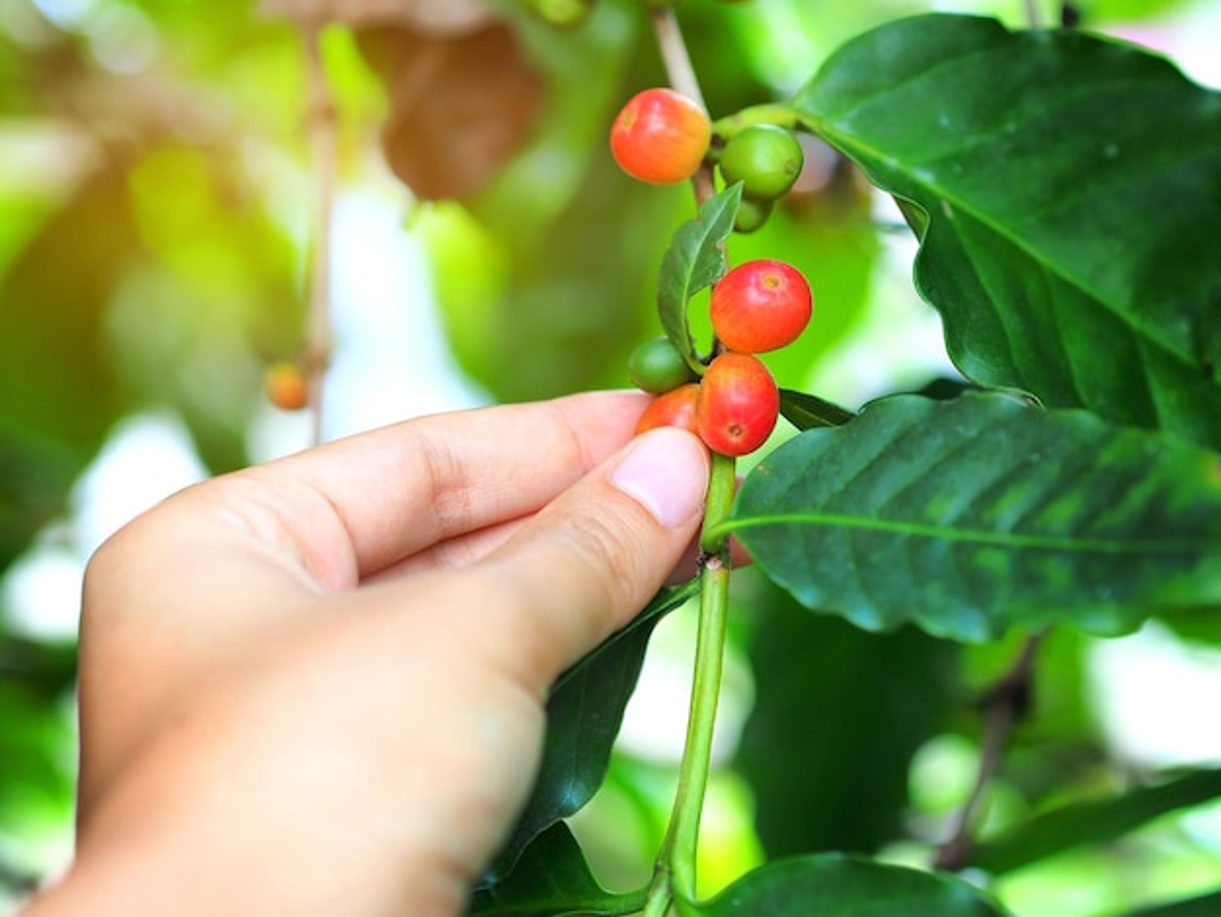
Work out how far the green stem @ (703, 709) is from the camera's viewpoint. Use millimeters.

294 millimeters.

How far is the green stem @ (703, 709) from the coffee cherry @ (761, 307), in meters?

0.059 meters.

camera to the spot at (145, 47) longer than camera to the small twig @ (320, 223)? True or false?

True.

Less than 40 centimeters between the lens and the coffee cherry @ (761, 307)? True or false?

True.

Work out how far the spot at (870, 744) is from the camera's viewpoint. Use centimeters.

44.6 centimeters.

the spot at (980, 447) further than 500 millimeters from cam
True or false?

False.

